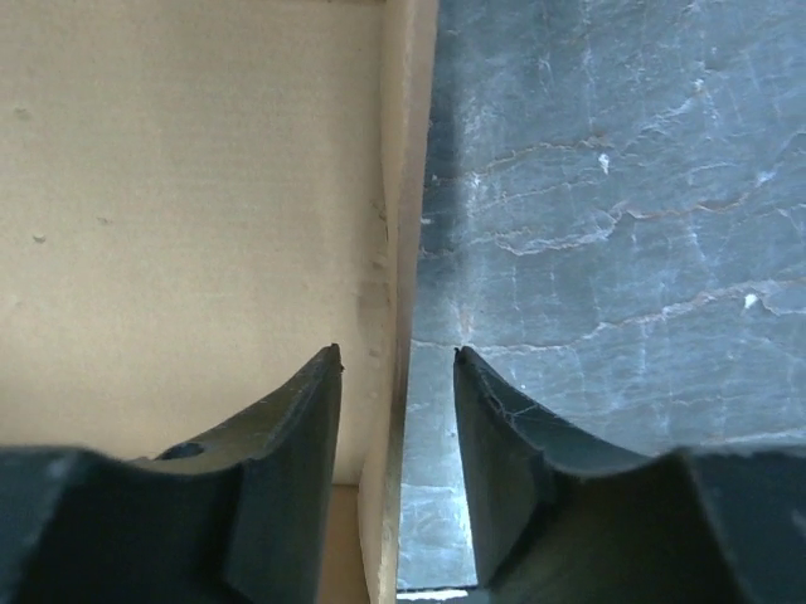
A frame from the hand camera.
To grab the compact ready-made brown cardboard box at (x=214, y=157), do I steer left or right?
left
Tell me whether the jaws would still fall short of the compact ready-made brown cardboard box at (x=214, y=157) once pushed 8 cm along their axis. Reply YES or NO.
NO
